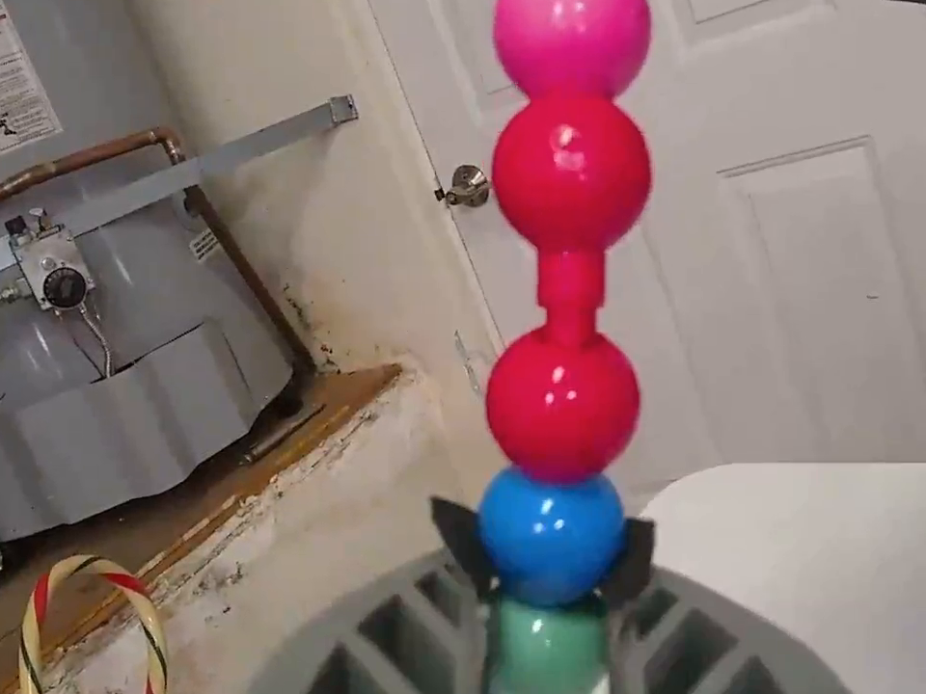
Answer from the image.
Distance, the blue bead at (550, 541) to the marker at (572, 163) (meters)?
0.048 m.
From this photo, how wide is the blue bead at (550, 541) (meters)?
0.019 m.
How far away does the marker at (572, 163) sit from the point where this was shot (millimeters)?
114 mm.
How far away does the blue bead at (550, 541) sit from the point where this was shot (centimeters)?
12.0 cm.
